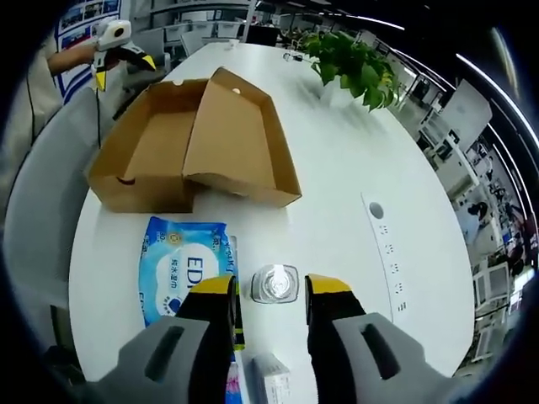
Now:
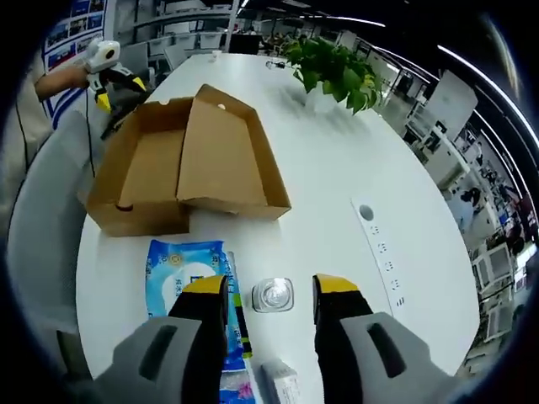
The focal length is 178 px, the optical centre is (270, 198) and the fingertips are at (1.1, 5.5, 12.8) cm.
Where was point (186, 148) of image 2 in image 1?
[196, 127]
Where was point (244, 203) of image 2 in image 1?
[251, 183]
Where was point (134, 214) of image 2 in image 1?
[136, 188]
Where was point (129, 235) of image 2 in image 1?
[129, 211]
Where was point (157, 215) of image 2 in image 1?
[159, 191]
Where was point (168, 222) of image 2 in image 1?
[170, 200]
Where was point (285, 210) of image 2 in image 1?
[295, 198]
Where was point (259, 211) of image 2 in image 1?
[267, 196]
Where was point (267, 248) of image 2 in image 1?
[272, 235]
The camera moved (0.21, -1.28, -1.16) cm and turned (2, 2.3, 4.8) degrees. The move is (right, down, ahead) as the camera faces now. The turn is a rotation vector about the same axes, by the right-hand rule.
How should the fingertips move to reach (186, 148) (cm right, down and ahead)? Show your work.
Match in image 1: (196, 127)
Lens distortion: too large to triangulate
Depth by eye ~ 23.7 cm
Right of the camera ~ -12.5 cm
Down from the camera ~ -7.5 cm
Offset = (right, down, depth) - fingertips = (-12.5, -7.5, 23.7) - (1.1, 5.5, 12.8) = (-13.6, -13.0, 10.9) cm
Is that point where the fingertips would close? no
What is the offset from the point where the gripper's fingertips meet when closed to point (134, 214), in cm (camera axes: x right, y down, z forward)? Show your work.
Match in image 1: (136, 188)
Lens distortion: too large to triangulate
Depth by eye ~ 17.9 cm
Right of the camera ~ -17.5 cm
Down from the camera ~ 2.0 cm
Offset = (right, down, depth) - fingertips = (-17.5, 2.0, 17.9) - (1.1, 5.5, 12.8) = (-18.6, -3.5, 5.1) cm
Is that point where the fingertips would close? no
